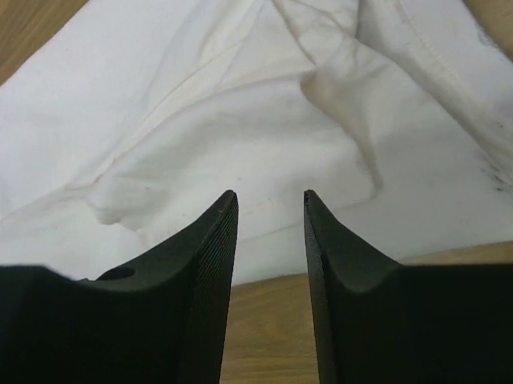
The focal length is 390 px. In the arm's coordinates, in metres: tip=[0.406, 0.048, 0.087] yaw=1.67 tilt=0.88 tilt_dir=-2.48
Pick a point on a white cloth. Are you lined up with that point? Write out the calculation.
White cloth: pixel (274, 53)
Going straight down, the gripper lands at: (335, 169)
Error right in the image ≈ -0.037 m
Error up in the image ≈ 0.060 m
Image right, in the arm's axes = (cos(yaw), sin(yaw)) = (cos(1.67), sin(1.67)) = (-0.099, 0.995)
Image up, in the arm's axes = (-sin(yaw), cos(yaw)) = (-0.995, -0.099)
Move = error right × image right + error up × image up = -0.037 × (-0.099, 0.995) + 0.060 × (-0.995, -0.099) = (-0.056, -0.043) m
New position = tip + move = (0.406, 0.048) + (-0.056, -0.043) = (0.350, 0.005) m
Distance to move = √((-0.056)² + (-0.043)²) = 0.071 m
Lined up (within 0.02 m)? 0.071 ≥ 0.02, so no
